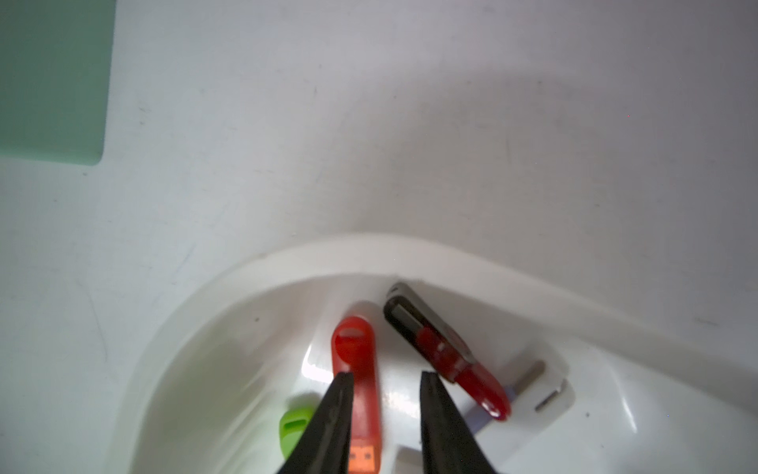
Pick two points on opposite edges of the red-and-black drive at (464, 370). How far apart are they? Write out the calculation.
Physical size: about 6.2 cm
Edge pixels: (387, 292), (509, 415)
Size in the image = sqrt((509 - 387)^2 + (415 - 292)^2) = 173 px
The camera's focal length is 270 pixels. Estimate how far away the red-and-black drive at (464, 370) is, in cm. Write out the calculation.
Depth = focal length * physical size / size in the image = 270 * 6.2 / 173 = 9.7 cm
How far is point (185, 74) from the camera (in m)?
0.102
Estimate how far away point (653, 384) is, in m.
0.104
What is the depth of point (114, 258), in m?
0.114
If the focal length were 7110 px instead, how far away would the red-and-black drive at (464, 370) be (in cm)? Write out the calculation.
Depth = focal length * physical size / size in the image = 7110 * 6.2 / 173 = 254.8 cm
